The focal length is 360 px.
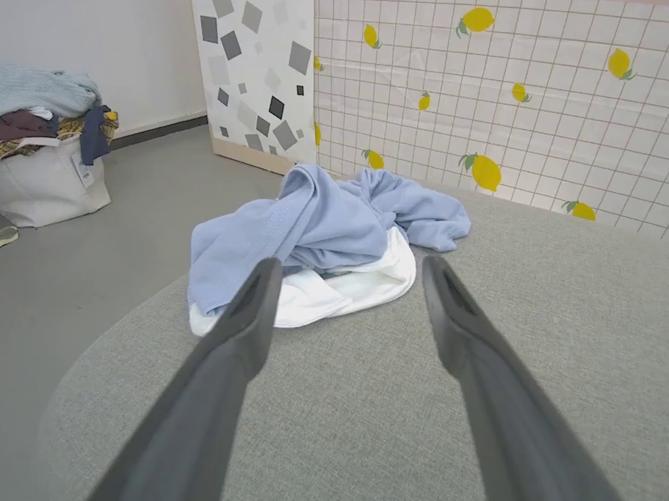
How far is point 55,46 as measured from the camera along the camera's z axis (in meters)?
1.294

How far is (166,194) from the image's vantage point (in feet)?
4.358

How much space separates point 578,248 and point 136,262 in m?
1.024

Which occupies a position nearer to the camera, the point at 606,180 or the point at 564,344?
the point at 564,344

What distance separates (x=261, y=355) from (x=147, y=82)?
75.89 inches

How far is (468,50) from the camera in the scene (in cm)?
85.3

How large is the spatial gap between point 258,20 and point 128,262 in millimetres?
849

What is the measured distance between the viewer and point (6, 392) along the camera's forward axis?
66.7 centimetres

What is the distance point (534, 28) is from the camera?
764mm

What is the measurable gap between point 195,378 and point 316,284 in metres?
0.235

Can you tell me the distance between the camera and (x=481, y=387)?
0.236 feet

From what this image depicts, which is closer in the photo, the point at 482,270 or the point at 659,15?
the point at 482,270

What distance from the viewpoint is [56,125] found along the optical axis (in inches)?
38.44

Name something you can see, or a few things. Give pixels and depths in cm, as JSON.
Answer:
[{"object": "garment", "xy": [317, 227], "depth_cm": 28.6}]

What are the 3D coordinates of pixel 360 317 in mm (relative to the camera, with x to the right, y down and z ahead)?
(21, 55, 298)

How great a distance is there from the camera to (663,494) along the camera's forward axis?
0.187m

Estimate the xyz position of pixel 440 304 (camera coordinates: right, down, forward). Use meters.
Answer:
(0.027, 0.014, 0.093)

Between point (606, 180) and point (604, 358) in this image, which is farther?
point (606, 180)
